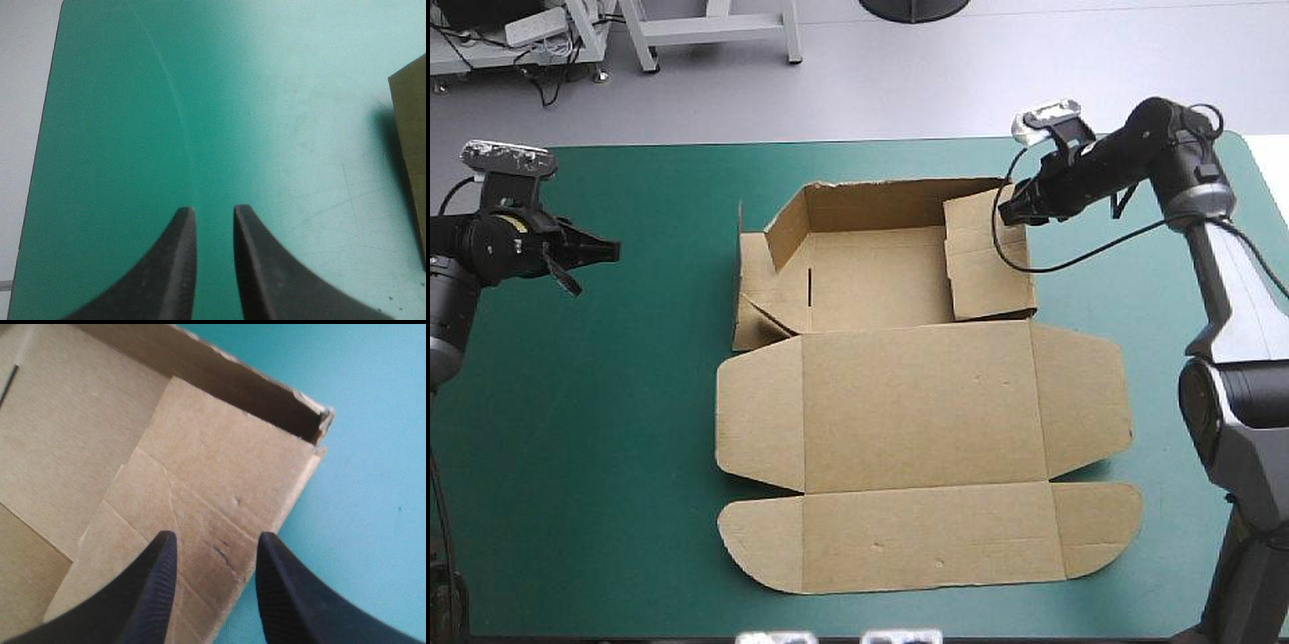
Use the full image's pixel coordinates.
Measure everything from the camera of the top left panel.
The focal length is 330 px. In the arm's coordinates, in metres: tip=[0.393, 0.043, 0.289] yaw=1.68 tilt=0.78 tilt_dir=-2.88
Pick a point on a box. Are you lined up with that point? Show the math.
Box: at (409, 133)
Going straight down, the gripper lands at: (249, 263)
Error right in the picture ≈ 0.152 m
Error up in the picture ≈ 0.101 m
Picture right, in the arm's axes = (cos(yaw), sin(yaw)) = (cos(1.68), sin(1.68)) = (-0.109, 0.994)
Picture up, in the arm's axes = (-sin(yaw), cos(yaw)) = (-0.994, -0.109)
Move = error right · picture right + error up · picture up = 0.152 · (-0.109, 0.994) + 0.101 · (-0.994, -0.109) = (-0.117, 0.140) m
Target = tip + move = (0.393, 0.043) + (-0.117, 0.140) = (0.276, 0.183) m
Distance to move = √((-0.117)² + 0.140²) = 0.182 m
Lined up (within 0.02 m)? 0.182 ≥ 0.02, so no
